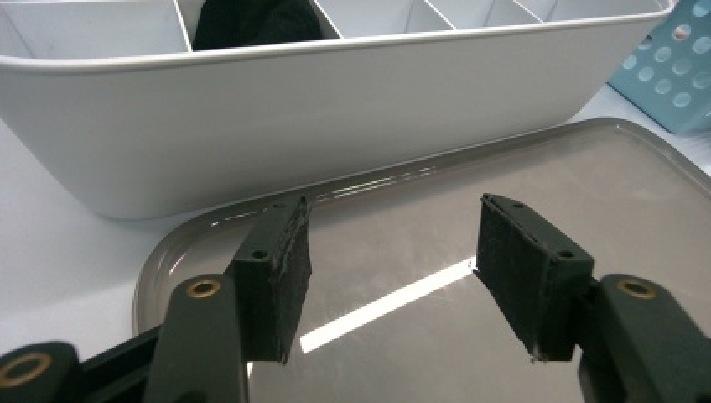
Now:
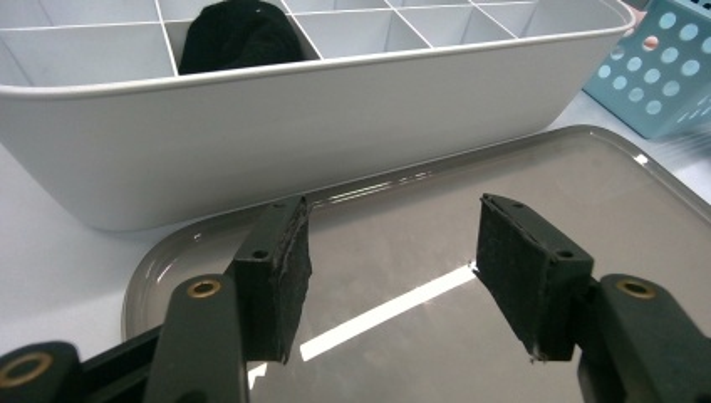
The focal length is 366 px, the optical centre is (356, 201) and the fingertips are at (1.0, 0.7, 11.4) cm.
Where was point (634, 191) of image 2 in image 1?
[658, 187]
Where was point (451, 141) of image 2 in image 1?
[466, 133]
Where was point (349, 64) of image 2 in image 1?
[366, 45]
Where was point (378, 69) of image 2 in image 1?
[395, 52]
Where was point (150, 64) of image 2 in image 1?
[161, 40]
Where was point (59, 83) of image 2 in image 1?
[63, 56]
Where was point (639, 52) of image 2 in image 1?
[669, 42]
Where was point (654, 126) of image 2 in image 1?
[681, 120]
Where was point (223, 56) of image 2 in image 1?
[241, 33]
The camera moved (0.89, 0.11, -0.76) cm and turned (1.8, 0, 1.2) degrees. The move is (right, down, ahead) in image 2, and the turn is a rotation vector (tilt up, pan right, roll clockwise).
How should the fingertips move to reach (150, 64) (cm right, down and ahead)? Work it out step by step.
Match in image 1: (161, 40)
Lens distortion: small
With the camera's turn undone = (161, 40) rotated by (-1.8, 0, -1.2) degrees = (160, 58)
Shift in x = 160 - 150 = 10 px
Pixels from centre = 160 - 356 = -196 px
Depth = (focal length * move right - pixels from centre * move ahead) / shift = (366 * 0.89 - (-196) * (-0.76)) / 10 = (325.74 - 148.96) / 10 = 176.78 / 10 = 17.7 cm
Right of the camera: about -10.1 cm
Down from the camera: about -6.7 cm
From the fingertips = (right, down, depth) - fingertips = (-10.1, -6.7, 17.7) - (1.0, 0.7, 11.4) = (-11.1, -7.4, 6.3) cm
Between the fingers? no
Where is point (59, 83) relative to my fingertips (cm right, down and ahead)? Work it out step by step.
Match in image 1: (63, 56)
Lens distortion: small
With the camera's turn undone = (63, 56) rotated by (-1.8, 0, -1.2) degrees = (64, 75)
Shift in y = 75 - 83 = -8 px, too small to triangulate
Depth: about 16.3 cm
Right of the camera: about -13.4 cm
Down from the camera: about -5.4 cm
From the fingertips = (right, down, depth) - fingertips = (-13.4, -5.4, 16.3) - (1.0, 0.7, 11.4) = (-14.4, -6.1, 4.9) cm
Between the fingers? no
